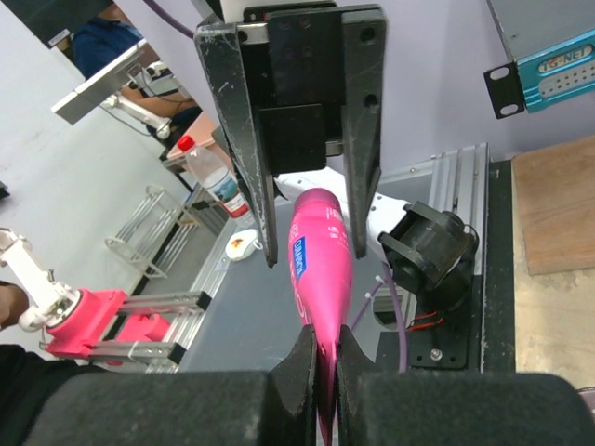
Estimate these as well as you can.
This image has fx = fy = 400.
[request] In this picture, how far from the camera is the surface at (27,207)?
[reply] 89.1 inches
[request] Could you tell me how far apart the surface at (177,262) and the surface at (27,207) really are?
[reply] 32.7 inches
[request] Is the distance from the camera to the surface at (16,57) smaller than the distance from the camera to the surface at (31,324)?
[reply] No
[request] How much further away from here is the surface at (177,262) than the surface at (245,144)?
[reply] 94.6 inches
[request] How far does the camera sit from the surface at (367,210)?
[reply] 8.4 inches
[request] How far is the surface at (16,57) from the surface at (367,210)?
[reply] 107.1 inches
